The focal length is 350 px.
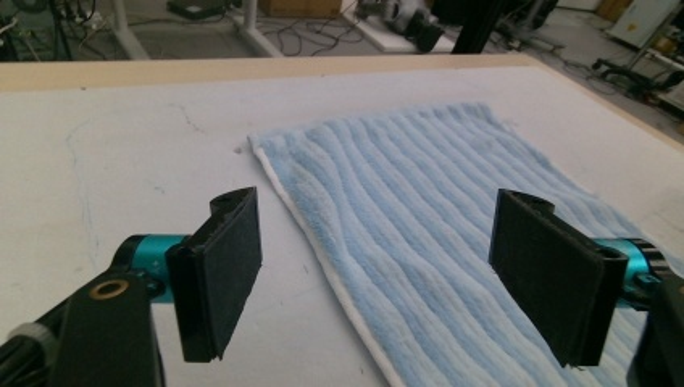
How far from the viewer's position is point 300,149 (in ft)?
0.853

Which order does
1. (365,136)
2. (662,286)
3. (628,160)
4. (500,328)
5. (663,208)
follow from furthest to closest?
(628,160), (663,208), (365,136), (500,328), (662,286)

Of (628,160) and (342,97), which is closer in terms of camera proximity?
(342,97)

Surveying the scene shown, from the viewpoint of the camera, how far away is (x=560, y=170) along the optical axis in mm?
324

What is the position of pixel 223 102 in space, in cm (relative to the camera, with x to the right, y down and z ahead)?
(-9.5, -7.3, 27.9)

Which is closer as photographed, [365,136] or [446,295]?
[446,295]

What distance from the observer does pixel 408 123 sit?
322mm

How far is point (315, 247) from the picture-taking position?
0.653 feet

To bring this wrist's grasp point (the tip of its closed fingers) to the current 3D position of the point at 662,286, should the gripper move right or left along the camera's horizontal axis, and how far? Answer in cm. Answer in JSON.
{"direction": "right", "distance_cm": 4.8}

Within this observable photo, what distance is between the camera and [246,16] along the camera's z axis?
5.819ft

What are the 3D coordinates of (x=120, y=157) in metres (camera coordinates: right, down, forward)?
(-0.136, -0.022, 0.213)

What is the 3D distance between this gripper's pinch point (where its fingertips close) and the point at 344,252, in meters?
0.092

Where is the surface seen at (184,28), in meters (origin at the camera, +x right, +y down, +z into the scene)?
(-0.806, -0.847, 1.780)

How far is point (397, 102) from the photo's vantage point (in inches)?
13.74

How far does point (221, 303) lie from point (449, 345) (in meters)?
0.139

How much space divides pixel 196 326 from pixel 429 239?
0.177 metres

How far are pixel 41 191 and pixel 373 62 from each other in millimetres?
342

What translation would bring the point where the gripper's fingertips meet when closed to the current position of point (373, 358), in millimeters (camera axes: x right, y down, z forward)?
(5, 69, 48)

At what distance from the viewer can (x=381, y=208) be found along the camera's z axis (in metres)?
0.234

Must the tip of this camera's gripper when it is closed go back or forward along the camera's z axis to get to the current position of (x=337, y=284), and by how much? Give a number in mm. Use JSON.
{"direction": "forward", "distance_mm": 71}

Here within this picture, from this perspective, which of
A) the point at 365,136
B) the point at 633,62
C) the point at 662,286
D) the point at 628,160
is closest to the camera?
the point at 662,286

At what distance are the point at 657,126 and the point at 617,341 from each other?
9.645ft

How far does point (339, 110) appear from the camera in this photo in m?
0.311

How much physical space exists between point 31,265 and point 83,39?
175.4cm

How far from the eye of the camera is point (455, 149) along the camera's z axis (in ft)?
1.022

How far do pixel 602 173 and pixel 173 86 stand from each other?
40.3cm
